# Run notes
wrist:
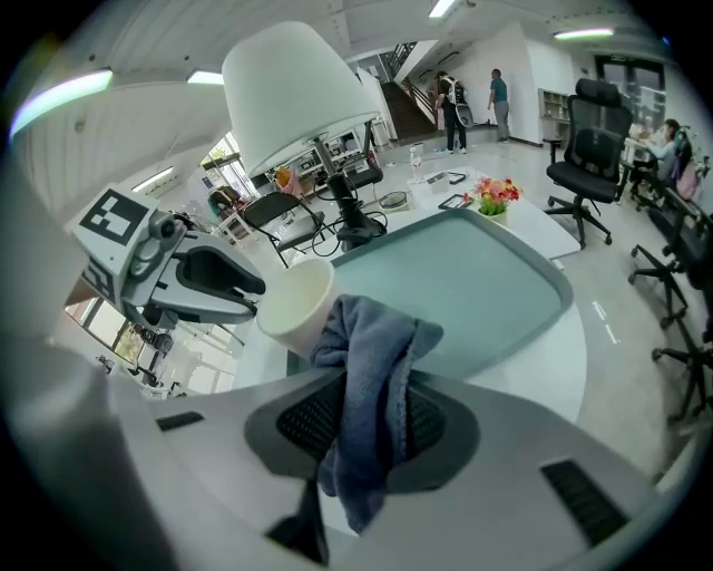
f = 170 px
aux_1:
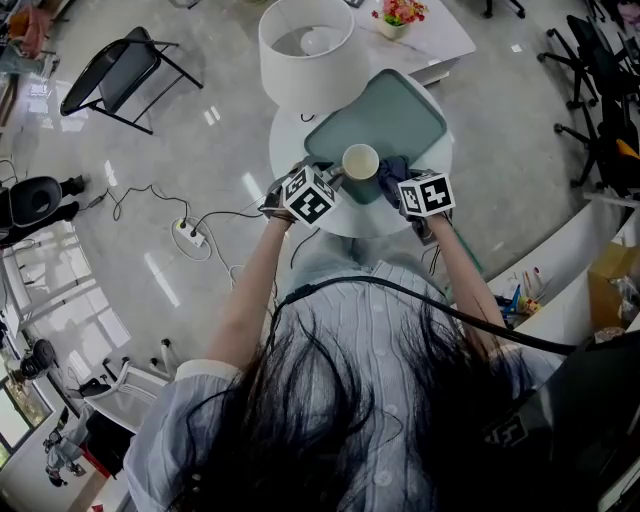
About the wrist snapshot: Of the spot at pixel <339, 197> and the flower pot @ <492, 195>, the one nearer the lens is the spot at pixel <339, 197>.
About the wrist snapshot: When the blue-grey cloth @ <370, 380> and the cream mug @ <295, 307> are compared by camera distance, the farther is the cream mug.
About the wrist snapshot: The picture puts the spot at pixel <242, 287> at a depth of 165mm.
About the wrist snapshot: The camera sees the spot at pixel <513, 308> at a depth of 140mm.
